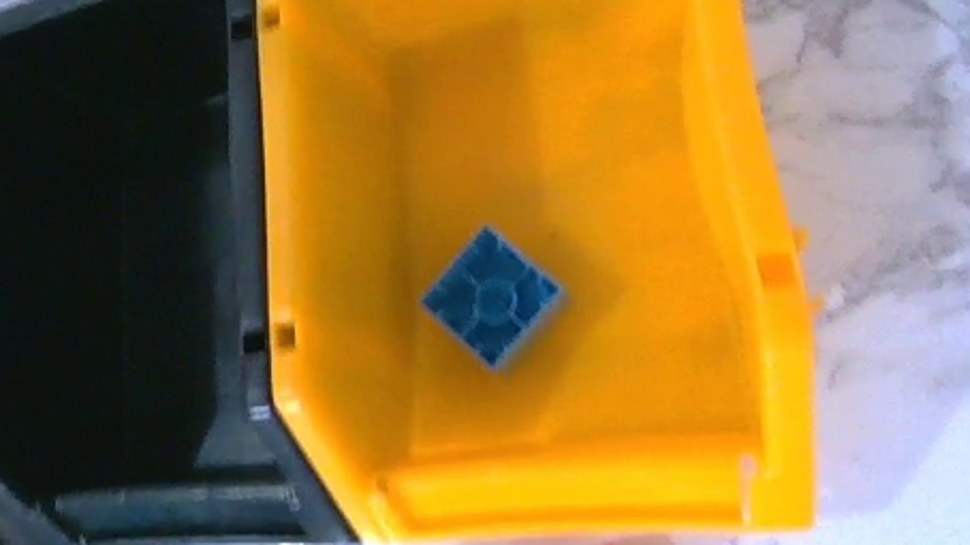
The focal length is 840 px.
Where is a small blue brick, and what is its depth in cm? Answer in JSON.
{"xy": [492, 296], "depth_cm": 25.3}
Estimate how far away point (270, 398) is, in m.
0.215
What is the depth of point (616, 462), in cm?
20.8
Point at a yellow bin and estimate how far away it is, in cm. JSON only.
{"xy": [503, 41], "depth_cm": 28.4}
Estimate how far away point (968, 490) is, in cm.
21.5
